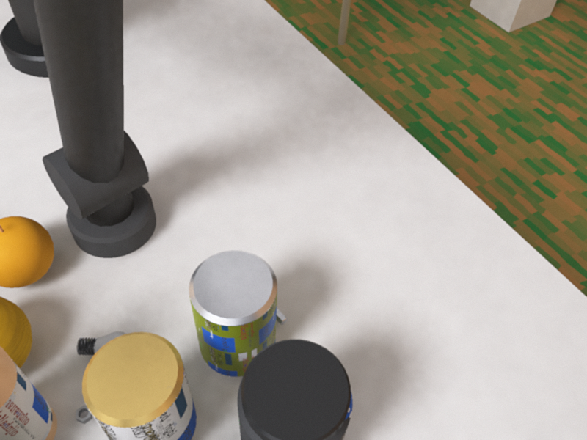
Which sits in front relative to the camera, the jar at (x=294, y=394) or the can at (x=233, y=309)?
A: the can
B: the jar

B

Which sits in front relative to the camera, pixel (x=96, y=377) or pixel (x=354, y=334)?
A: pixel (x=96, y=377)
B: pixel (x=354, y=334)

A

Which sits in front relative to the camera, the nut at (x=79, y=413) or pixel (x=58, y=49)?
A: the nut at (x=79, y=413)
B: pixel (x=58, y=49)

B

